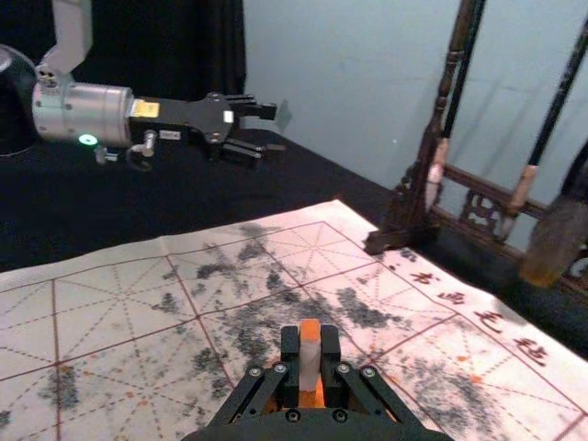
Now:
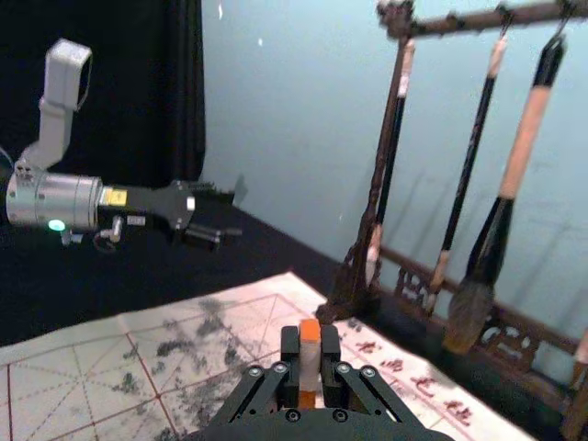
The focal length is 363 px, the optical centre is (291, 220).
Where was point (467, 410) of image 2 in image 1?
[541, 349]
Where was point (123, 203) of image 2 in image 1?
[155, 116]
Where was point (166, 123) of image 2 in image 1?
[205, 45]
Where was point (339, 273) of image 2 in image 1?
[394, 197]
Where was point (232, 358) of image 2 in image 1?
[275, 283]
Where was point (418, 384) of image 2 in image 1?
[483, 318]
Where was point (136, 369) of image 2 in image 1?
[176, 290]
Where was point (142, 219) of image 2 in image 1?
[177, 133]
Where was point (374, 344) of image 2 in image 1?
[431, 275]
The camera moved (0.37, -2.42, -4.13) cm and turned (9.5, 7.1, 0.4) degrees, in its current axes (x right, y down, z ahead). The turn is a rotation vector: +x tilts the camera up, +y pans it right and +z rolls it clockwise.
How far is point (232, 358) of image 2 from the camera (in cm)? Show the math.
Same point in image 1: (275, 283)
Lens distortion: small
With the camera's turn undone = (275, 283) rotated by (-9.5, -7.1, -0.4) degrees = (228, 349)
Shift in y = 349 - 358 = -9 px, too small to triangulate
Depth ≈ 36.2 cm
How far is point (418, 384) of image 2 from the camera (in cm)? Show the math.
Same point in image 1: (483, 318)
Lens distortion: small
With the camera's turn undone = (483, 318) rotated by (-9.5, -7.1, -0.4) degrees = (439, 377)
Shift in x = 439 - 418 = 21 px
Pixels from centre = 439 - 291 = 148 px
Depth = (focal length × move right - pixels from centre × move ahead) / shift = (363 × 0.37 - 148 × (-4.13)) / 21 = (134.31 - (-611.24)) / 21 = 745.55 / 21 = 35.5 cm
